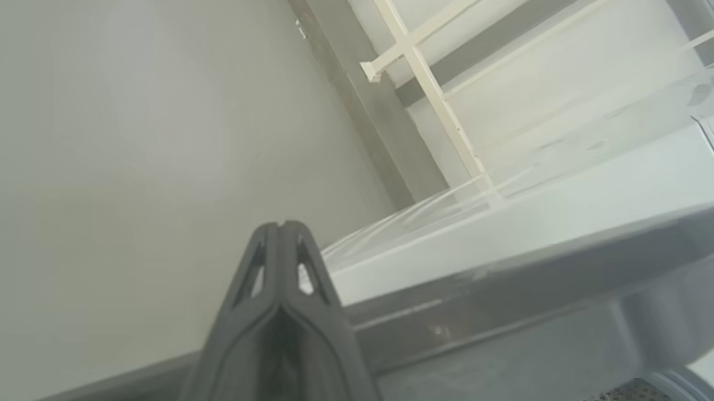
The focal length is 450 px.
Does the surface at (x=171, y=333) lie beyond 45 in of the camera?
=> no
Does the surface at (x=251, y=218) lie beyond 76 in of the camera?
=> no
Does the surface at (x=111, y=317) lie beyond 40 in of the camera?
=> no
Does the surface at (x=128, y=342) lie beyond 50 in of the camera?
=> no
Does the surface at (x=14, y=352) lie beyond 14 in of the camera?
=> yes
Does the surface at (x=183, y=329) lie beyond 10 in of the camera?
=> yes
